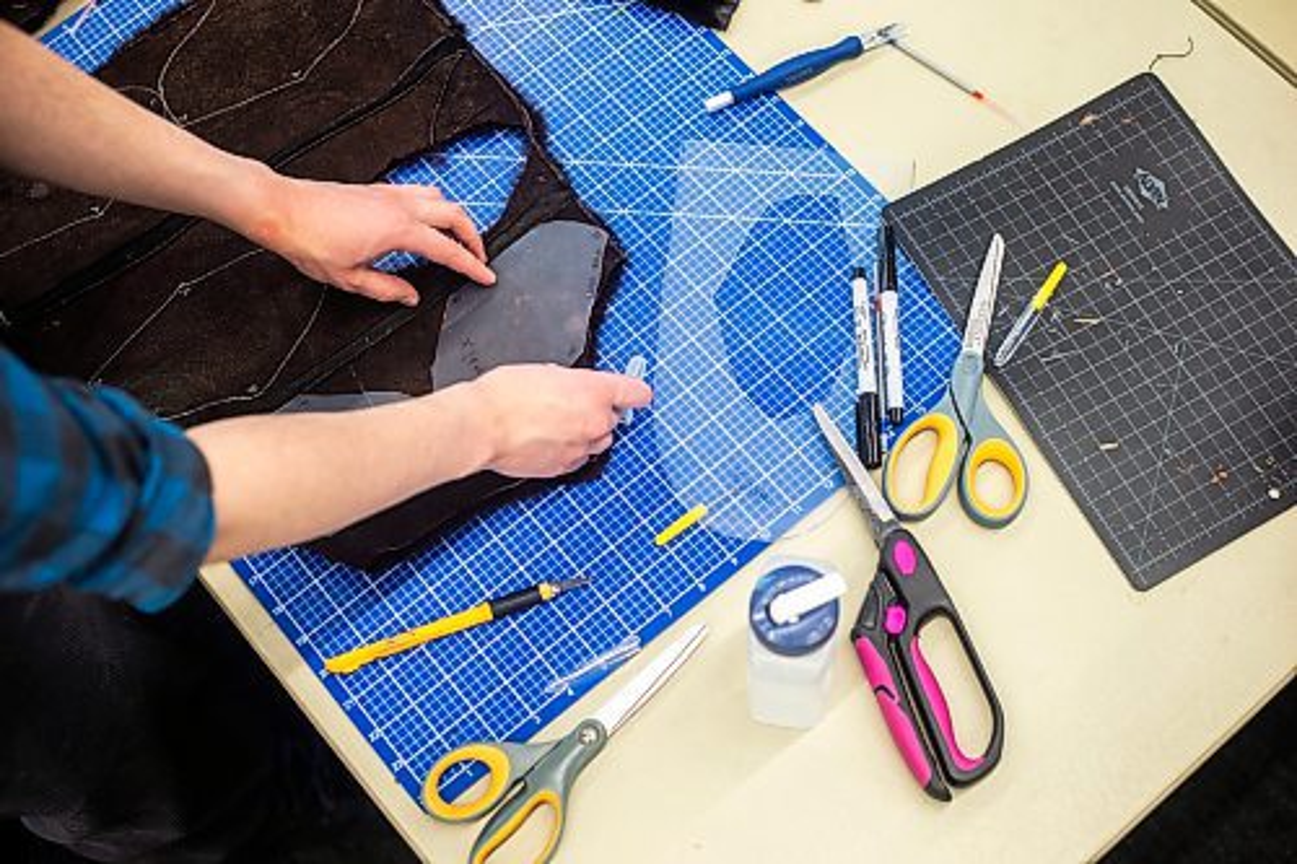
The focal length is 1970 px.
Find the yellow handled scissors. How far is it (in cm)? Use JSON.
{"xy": [966, 426], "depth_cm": 125.2}
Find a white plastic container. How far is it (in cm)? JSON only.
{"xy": [792, 642], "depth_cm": 110.5}
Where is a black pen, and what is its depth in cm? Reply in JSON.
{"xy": [891, 328], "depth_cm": 128.7}
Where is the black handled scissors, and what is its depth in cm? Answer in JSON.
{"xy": [901, 649], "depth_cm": 119.1}
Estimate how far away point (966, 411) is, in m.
1.255
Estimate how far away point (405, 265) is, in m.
1.337
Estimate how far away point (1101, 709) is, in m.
1.202
